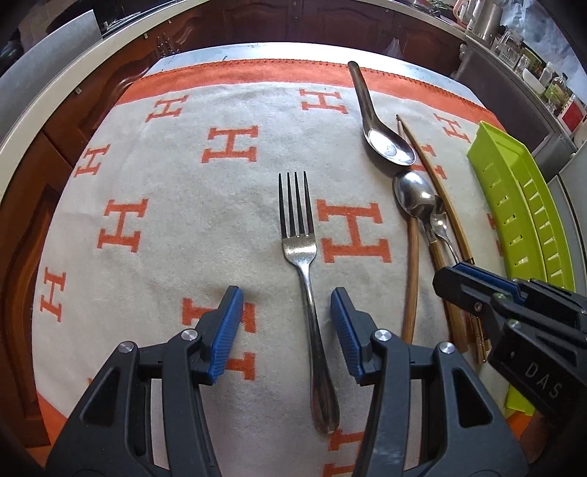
how far apart the spot at [112, 259] and the metal fork at pixel [299, 252]
[A] 412 millimetres
[B] 139 millimetres
[C] 239 millimetres
-> B
Let me know how far beyond the spot at [218, 361] the spot at [367, 125] sits along the viewing direction.
[A] 111 millimetres
[B] 55 millimetres
[C] 223 millimetres
-> A
what is distance of the metal fork at pixel [299, 252] to the camera
[A] 137 millimetres
[B] 226 millimetres
-> A
Give the depth of the spot at [315, 140] relative to the camera.
[A] 179 millimetres
[B] 127 millimetres
-> A
How far is it from the spot at [130, 219] over to the spot at [252, 183]?
[A] 101 millimetres
[B] 144 millimetres
-> A
From this vantage point, how far off is the spot at [252, 183]?
[A] 50 millimetres
[B] 108 millimetres
[C] 159 millimetres
[D] 73 millimetres
-> C
Estimate the distance from the camera to the spot at [130, 219].
[A] 293 millimetres
[B] 145 millimetres
[C] 594 millimetres
-> B
What distance separates the spot at [112, 259] from the camera?
[A] 236 millimetres
[B] 131 millimetres
-> B
